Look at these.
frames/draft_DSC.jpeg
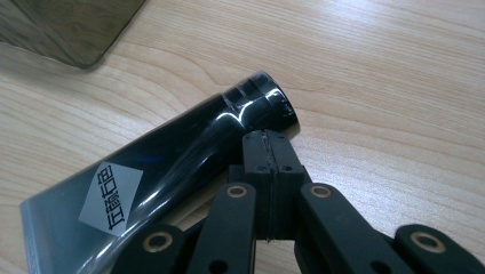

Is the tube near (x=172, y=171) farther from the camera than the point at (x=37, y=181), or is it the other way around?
the point at (x=37, y=181)
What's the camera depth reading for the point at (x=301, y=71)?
around 158 millimeters
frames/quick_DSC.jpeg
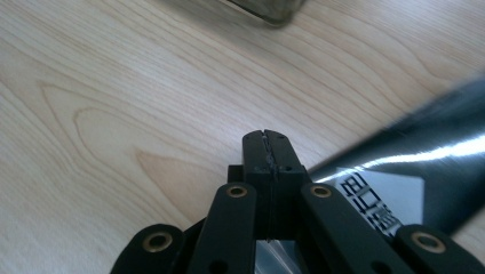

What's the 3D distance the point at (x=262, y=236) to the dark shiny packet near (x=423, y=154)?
around 71 millimeters
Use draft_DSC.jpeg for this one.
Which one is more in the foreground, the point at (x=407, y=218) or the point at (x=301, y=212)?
the point at (x=301, y=212)
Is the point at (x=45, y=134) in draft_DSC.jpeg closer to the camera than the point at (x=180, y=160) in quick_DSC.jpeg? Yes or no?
no
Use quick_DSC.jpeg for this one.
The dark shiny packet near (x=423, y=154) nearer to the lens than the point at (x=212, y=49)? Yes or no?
yes
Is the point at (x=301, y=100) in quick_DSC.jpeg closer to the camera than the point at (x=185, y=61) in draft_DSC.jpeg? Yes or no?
yes
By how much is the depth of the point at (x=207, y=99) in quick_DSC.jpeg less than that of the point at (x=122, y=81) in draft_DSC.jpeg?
32 millimeters
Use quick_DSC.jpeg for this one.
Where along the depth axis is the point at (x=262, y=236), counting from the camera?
around 77 millimeters
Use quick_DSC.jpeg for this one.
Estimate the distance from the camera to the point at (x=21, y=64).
around 139 millimeters
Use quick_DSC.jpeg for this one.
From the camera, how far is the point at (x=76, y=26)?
around 147 millimeters
